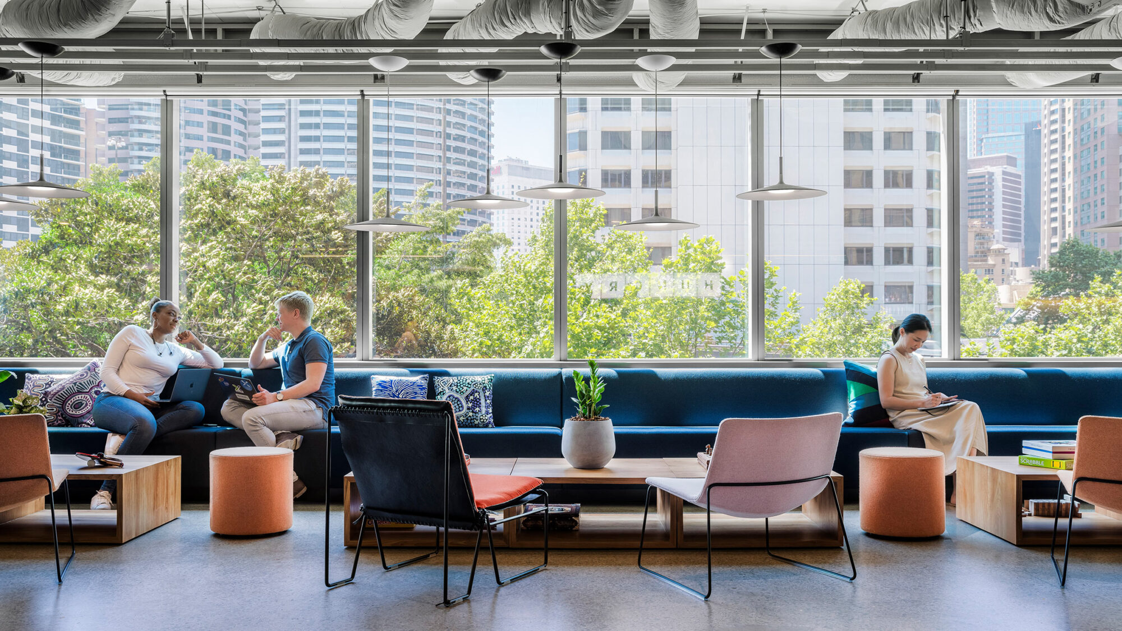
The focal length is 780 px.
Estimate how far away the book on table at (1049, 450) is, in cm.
427.3
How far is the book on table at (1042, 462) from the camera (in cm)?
424.6
